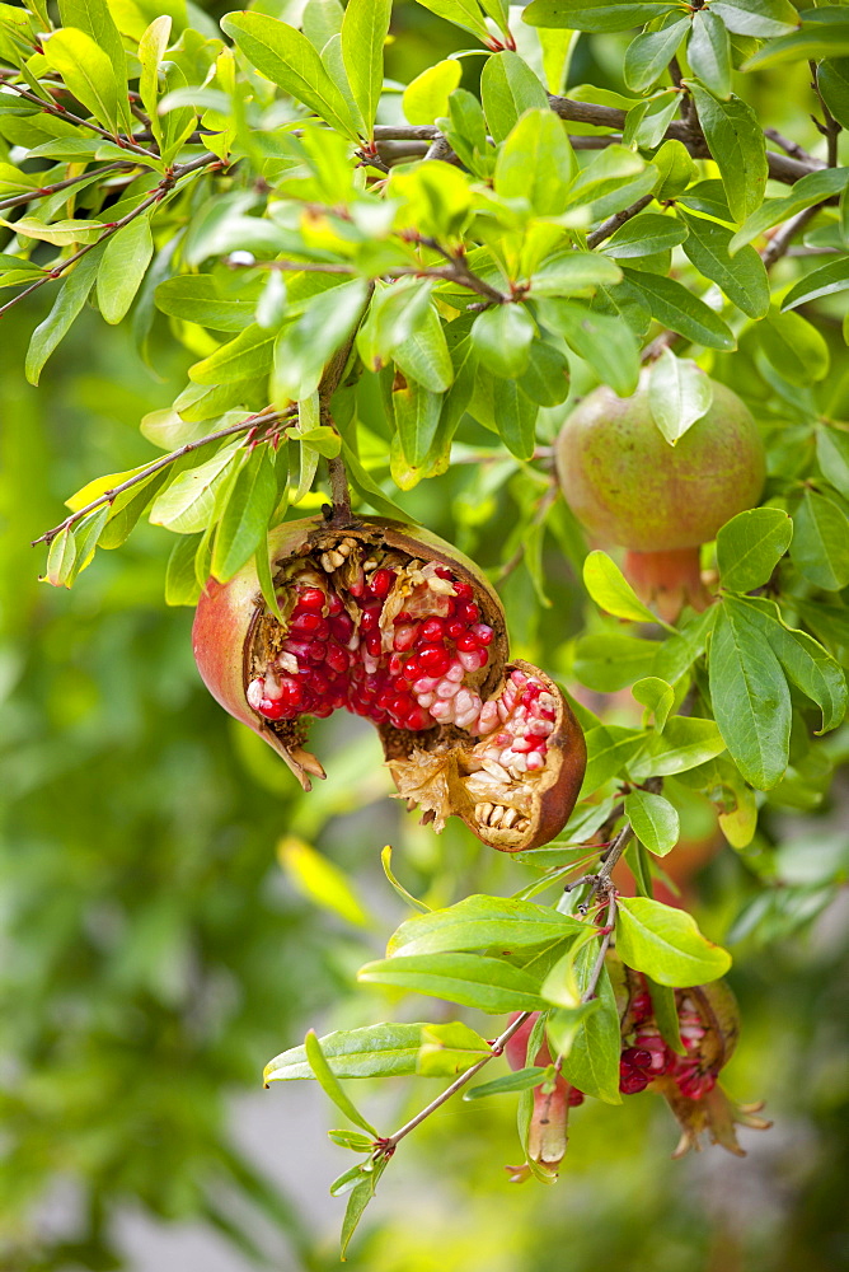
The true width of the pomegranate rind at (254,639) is 83 mm.
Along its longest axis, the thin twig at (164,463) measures 85 mm.
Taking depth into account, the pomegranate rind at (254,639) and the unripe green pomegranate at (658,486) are 152 mm apart.
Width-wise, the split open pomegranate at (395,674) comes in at 84 mm.
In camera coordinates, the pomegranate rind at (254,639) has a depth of 520 mm.
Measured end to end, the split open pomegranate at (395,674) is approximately 121 mm.
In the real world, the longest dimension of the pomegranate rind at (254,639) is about 126 mm.
